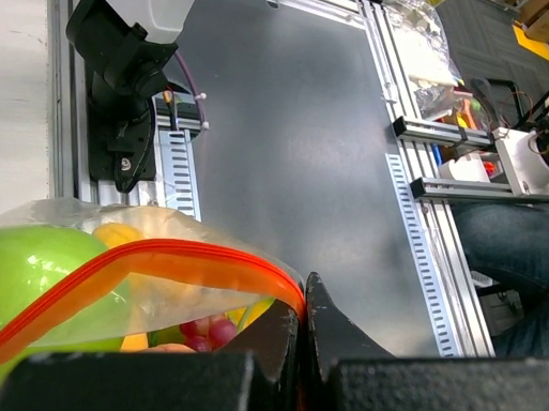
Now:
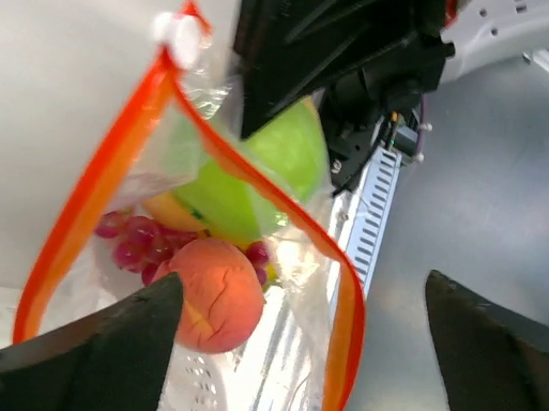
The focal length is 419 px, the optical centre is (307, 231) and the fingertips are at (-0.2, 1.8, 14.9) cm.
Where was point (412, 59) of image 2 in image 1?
[126, 49]
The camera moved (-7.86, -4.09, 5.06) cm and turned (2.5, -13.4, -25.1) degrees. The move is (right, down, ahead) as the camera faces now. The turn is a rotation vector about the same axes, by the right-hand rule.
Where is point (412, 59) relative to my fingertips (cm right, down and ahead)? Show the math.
Same point in image 1: (126, 49)
Lens distortion: small
Without the rotation = (126, 49) rotated by (-2.5, 13.4, 25.1) degrees = (315, 43)
Parallax in x = 315 - 412 = -97 px
Pixels from centre = 315 - 307 = 8 px
Depth = (focal length · move right - pixels from centre · move ahead) / parallax = (419 · (-7.86) - 8 · 5.06) / (-97) = (-3293.34 - 40.48) / (-97) = -3333.82 / (-97) = 34.4 cm
Right of the camera = (x - centre x) · depth / focal length = (412 - 307) · 34.4 / 419 = 8.6 cm
Down from the camera = (y - centre y) · depth / focal length = (59 - 231) · 34.4 / 419 = -14.1 cm
From the fingertips = (right, down, depth) - fingertips = (8.6, -14.1, 34.4) - (-0.2, 1.8, 14.9) = (8.8, -15.9, 19.5) cm
Between the fingers? no
